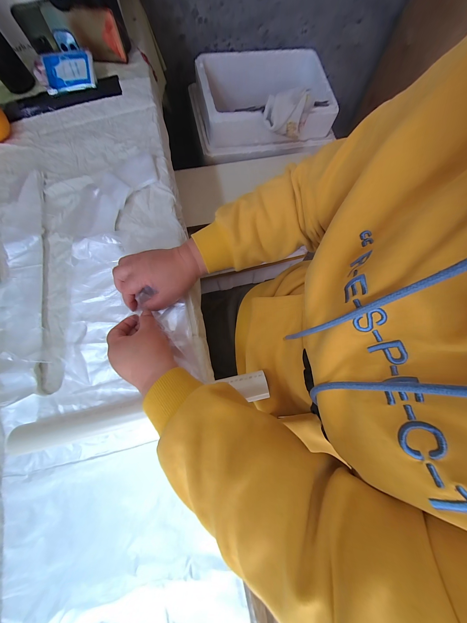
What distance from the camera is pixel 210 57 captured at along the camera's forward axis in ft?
2.11

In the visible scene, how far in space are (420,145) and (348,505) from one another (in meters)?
0.27

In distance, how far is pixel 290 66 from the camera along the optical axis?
2.396ft

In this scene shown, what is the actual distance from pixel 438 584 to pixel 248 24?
1175 millimetres

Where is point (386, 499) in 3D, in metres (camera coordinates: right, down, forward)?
(0.110, 0.135, 0.150)

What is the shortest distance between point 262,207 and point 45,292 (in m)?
0.39

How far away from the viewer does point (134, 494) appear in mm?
292

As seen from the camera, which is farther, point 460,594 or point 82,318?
point 82,318

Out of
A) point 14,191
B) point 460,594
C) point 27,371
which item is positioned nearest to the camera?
point 460,594

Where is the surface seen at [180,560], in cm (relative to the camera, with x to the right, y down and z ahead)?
(-6.9, 32.6, 27.3)

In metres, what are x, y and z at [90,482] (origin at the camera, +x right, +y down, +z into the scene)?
(-0.204, 0.244, 0.298)

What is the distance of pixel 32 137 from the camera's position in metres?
0.43

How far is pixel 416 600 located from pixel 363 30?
1.32 meters

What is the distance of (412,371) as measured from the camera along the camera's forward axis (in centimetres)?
15.4

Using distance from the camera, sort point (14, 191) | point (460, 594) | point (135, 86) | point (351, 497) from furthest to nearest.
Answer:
point (135, 86), point (14, 191), point (351, 497), point (460, 594)

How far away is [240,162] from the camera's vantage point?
2.334ft

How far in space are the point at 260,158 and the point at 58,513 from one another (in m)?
0.97

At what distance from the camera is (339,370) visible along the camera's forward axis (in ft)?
0.63

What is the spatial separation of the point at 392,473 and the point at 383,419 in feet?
0.11

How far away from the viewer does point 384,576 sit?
122 millimetres

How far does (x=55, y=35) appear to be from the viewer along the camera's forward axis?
45.2 cm

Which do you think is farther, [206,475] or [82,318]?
[82,318]

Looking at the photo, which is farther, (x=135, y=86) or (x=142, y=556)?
(x=135, y=86)
